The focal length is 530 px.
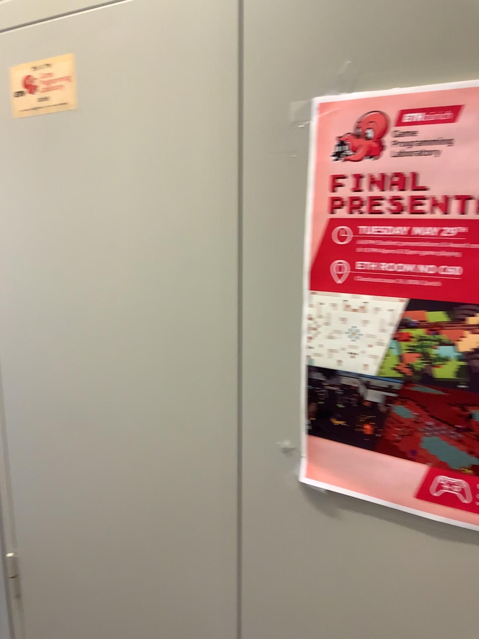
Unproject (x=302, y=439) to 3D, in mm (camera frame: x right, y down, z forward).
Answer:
(74, 147, 620)

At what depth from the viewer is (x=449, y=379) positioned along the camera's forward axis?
513 mm

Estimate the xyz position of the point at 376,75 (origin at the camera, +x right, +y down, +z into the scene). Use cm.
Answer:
(13, -23, 51)

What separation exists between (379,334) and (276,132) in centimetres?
24

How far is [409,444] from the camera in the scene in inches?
21.5

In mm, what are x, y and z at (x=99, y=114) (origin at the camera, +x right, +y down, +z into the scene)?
(-180, -256, 692)

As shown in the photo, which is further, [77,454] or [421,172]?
[77,454]

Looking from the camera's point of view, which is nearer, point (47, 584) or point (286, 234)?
point (286, 234)

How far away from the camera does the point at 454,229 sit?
19.2 inches

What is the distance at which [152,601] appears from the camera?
80 centimetres

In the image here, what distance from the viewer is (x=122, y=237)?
71 centimetres

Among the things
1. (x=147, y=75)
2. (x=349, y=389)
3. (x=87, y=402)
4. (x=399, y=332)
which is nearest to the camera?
(x=399, y=332)

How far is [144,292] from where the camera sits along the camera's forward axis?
0.70 m

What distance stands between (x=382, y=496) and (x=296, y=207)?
32 cm

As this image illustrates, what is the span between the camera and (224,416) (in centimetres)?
67

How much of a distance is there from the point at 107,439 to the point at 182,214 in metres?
0.36

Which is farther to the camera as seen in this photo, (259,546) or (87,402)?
(87,402)

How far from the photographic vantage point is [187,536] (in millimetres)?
743

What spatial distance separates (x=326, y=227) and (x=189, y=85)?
0.23 metres

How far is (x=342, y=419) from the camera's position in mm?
583

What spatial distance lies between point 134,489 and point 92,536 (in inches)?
5.6

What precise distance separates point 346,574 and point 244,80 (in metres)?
0.57

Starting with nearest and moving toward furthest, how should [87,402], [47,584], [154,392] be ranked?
[154,392], [87,402], [47,584]
